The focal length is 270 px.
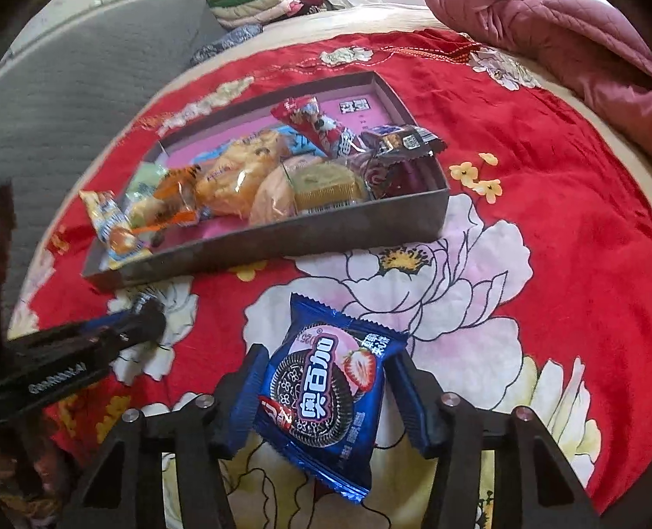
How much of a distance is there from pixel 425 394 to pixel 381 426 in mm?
34

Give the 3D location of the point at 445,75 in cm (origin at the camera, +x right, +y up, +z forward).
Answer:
(15.6, 25.4, 25.8)

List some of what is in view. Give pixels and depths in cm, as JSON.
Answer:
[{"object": "box", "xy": [288, 242], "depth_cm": 14.8}, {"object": "blue cookie packet", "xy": [326, 388], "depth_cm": 9.5}]

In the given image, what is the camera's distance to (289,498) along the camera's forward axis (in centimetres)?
8.3

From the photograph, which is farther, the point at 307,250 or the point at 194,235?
the point at 194,235

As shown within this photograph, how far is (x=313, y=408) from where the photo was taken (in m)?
0.093

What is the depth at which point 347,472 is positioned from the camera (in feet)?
0.261

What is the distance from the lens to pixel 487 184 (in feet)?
0.518

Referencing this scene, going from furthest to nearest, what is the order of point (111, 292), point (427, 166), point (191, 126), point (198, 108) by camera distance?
point (198, 108) → point (191, 126) → point (111, 292) → point (427, 166)

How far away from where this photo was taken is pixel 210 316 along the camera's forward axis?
152mm

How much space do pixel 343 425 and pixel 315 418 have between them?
0.012 m

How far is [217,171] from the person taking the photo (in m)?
0.177

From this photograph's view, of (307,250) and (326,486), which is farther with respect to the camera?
(307,250)

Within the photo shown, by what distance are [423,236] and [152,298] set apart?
7.33 inches

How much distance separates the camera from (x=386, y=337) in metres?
0.104

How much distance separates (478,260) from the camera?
127 millimetres

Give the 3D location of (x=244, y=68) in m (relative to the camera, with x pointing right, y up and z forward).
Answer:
(-0.180, 0.437, 0.447)
